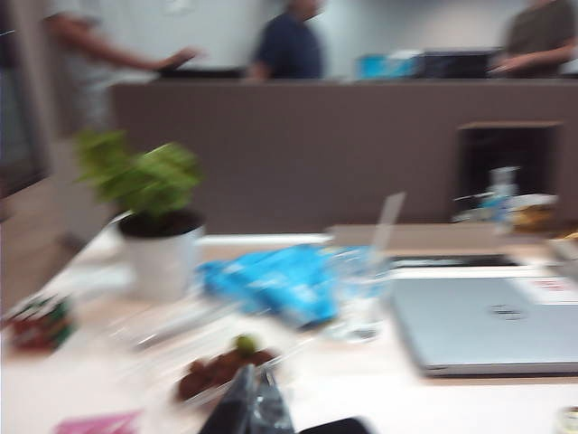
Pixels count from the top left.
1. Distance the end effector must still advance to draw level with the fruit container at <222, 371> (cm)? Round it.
26 cm more.
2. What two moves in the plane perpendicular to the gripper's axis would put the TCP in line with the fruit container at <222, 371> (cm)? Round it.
The sideways and vertical offset from the gripper's axis to the fruit container at <222, 371> is 8 cm to the left and 30 cm down.
